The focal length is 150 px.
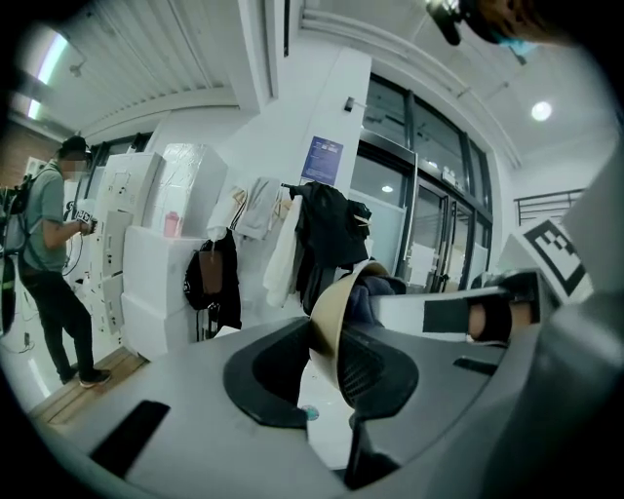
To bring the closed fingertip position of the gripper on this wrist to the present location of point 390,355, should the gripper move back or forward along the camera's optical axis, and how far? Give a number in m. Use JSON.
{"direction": "back", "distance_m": 0.053}

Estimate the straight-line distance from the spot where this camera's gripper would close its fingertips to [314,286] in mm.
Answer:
802

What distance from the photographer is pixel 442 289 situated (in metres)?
1.78

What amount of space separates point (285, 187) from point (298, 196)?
213 millimetres

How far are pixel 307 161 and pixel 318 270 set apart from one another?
3.094 feet

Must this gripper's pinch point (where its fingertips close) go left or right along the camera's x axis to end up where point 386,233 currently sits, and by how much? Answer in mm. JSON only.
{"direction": "right", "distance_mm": 865}

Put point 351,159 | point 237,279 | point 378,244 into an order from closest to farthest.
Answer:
point 237,279
point 351,159
point 378,244

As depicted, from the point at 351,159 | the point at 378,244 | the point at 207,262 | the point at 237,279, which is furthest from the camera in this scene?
the point at 378,244

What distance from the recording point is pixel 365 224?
36.84 inches

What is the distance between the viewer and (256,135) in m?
1.11

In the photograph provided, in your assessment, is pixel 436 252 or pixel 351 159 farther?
pixel 436 252

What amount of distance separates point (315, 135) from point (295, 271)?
4.064 feet

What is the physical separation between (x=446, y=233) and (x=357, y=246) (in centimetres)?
192.9

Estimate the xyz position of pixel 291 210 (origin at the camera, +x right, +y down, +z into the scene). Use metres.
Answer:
(-0.144, -0.217, 0.841)

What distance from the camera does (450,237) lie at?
5.806 feet

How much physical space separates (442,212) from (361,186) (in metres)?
1.42

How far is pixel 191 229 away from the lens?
0.85m

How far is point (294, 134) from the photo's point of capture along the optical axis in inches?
45.66

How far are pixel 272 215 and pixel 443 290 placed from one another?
99.85 inches

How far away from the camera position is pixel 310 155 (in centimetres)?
118.0

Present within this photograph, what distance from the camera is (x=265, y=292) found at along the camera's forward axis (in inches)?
45.84

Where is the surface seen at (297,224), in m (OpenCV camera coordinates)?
(-0.102, -0.129, 0.841)

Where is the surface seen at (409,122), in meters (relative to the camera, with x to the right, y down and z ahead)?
(1.583, -2.114, 1.782)

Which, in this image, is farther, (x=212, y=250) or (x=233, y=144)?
(x=233, y=144)

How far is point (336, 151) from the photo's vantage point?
3.979ft

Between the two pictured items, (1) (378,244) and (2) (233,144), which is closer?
(2) (233,144)

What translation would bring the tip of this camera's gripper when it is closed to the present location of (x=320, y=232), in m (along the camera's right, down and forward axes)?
(0.019, -0.135, 0.713)
